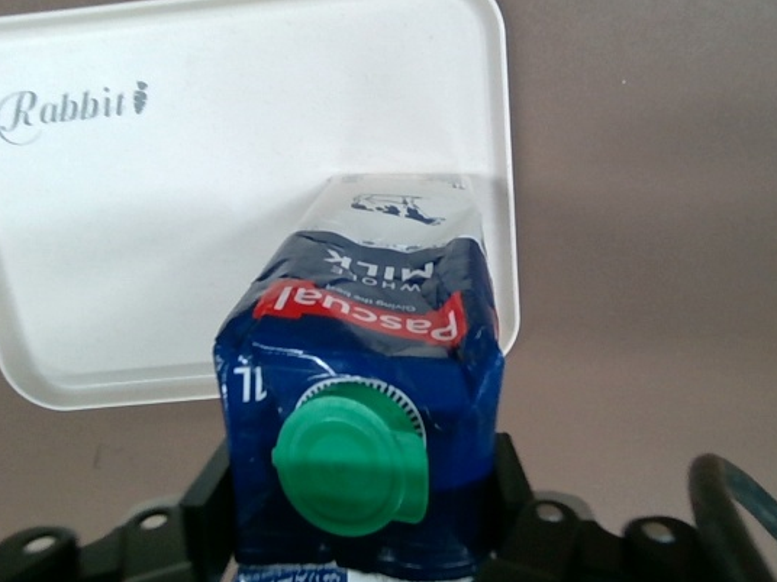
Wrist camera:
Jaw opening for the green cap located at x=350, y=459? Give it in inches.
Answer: Around 1.3 inches, I'd say.
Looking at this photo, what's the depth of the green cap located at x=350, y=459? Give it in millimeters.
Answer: The camera is 119 millimeters from the green cap located at x=350, y=459.
